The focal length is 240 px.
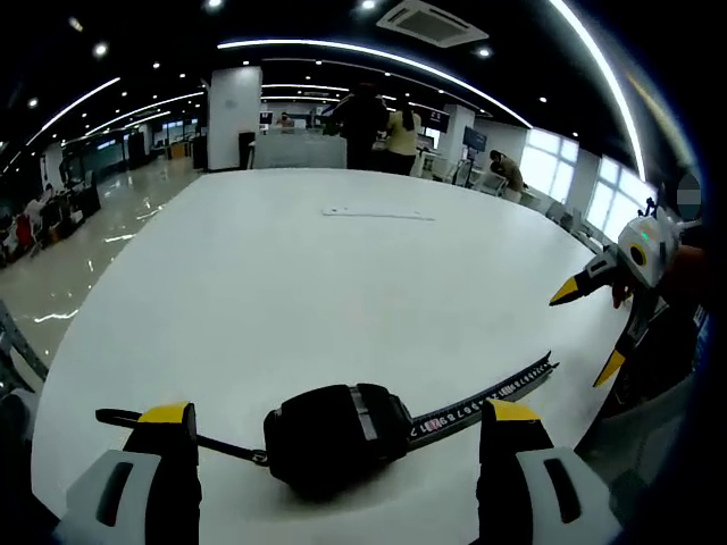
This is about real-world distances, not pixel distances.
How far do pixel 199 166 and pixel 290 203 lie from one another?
591.3cm

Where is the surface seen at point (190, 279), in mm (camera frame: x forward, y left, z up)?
(286, 225, 12)

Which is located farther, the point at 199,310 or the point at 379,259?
the point at 379,259

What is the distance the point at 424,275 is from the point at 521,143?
6870 mm

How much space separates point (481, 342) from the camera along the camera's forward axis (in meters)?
0.262

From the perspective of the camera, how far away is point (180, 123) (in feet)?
12.555

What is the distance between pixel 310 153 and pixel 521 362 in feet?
3.909

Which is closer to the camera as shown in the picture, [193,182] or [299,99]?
[193,182]

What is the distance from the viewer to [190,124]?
396.0 cm

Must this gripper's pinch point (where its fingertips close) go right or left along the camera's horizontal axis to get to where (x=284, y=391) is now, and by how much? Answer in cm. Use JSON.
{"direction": "left", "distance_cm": 6.0}

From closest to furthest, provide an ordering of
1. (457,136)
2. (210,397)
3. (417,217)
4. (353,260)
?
1. (210,397)
2. (353,260)
3. (417,217)
4. (457,136)

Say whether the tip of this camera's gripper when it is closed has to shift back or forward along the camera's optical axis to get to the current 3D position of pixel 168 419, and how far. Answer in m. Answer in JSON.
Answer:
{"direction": "back", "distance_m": 0.059}

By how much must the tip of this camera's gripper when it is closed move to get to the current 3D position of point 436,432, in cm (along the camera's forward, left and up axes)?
(4.9, -6.8, -6.0)

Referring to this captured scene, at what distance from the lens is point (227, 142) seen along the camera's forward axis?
14.022 ft

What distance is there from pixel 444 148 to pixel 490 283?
6.699 meters

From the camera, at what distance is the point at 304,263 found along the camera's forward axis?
34.9 cm

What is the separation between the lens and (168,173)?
3.693 meters

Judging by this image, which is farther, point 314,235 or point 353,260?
point 314,235

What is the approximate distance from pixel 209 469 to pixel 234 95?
6430 mm

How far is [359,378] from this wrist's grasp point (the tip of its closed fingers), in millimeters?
97

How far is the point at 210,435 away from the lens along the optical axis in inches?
5.58

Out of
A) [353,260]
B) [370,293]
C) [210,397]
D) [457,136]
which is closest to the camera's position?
[210,397]

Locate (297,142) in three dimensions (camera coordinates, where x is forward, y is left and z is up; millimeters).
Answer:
(1018, 263, 725)

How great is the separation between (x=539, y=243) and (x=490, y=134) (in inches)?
270.82

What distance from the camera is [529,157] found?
13.493ft

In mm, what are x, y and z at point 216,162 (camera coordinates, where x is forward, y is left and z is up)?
(4392, 3088, 2904)

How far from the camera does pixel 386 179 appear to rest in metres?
0.946
